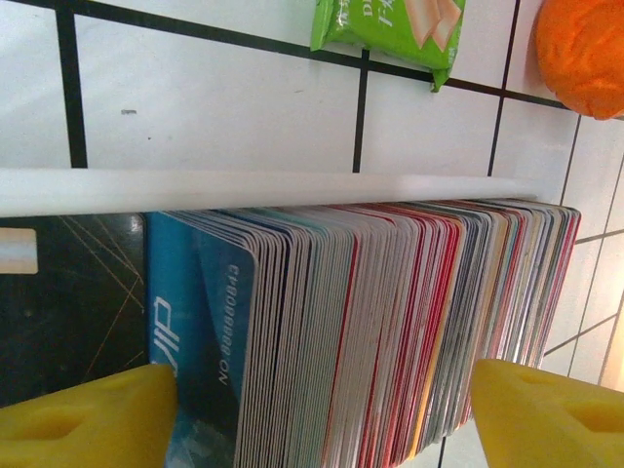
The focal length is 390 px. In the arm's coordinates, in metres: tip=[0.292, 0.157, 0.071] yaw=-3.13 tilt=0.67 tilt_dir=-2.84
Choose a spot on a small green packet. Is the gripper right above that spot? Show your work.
Small green packet: pixel (390, 23)
Where the gripper would land: (318, 378)
Gap right in the image ≈ 0.063 m
Gap up in the image ≈ 0.092 m
Image right, in the arm's axes = (cos(yaw), sin(yaw)) = (cos(-3.13), sin(-3.13)) = (-1.000, -0.012)
Image up, in the arm's axes = (-sin(yaw), cos(yaw)) = (0.012, -1.000)
Move = gap right · image right + gap up · image up = 0.063 · (-1.000, -0.012) + 0.092 · (0.012, -1.000) = (-0.062, -0.093) m
Goal = tip + move = (0.292, 0.157) + (-0.062, -0.093) = (0.230, 0.064) m
Distance to move = √((-0.062)² + (-0.093)²) = 0.112 m
Lined up (within 0.02 m)? 0.112 ≥ 0.02, so no
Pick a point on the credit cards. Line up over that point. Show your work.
Credit cards: pixel (390, 312)
Where the gripper would land: (318, 378)
Gap right in the image ≈ 0.024 m
Gap up in the image ≈ 0.010 m
Image right, in the arm's axes = (cos(yaw), sin(yaw)) = (cos(-3.13), sin(-3.13)) = (-1.000, -0.012)
Image up, in the arm's axes = (-sin(yaw), cos(yaw)) = (0.012, -1.000)
Move = gap right · image right + gap up · image up = 0.024 · (-1.000, -0.012) + 0.010 · (0.012, -1.000) = (-0.024, -0.010) m
Goal = tip + move = (0.292, 0.157) + (-0.024, -0.010) = (0.268, 0.147) m
Distance to move = √((-0.024)² + (-0.010)²) = 0.026 m
Lined up before moving (within 0.02 m)? 0.026 ≥ 0.02, so no
